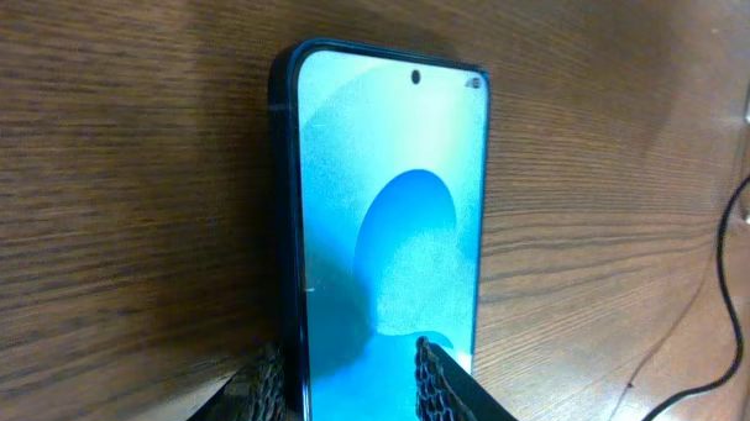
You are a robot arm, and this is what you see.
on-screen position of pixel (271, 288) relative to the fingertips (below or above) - above
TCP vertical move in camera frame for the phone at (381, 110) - up
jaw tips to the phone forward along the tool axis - 0.027 metres
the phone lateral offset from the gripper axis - 0.007 metres right
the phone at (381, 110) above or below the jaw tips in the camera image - above
